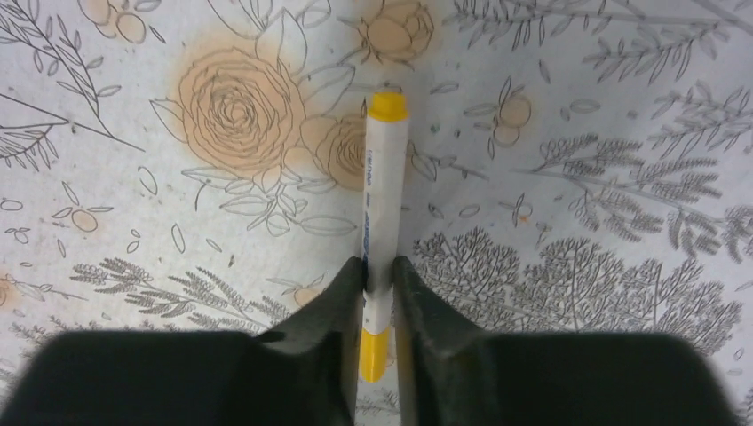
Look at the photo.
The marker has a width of 0.5 inches.
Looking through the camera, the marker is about 4.3 inches away.
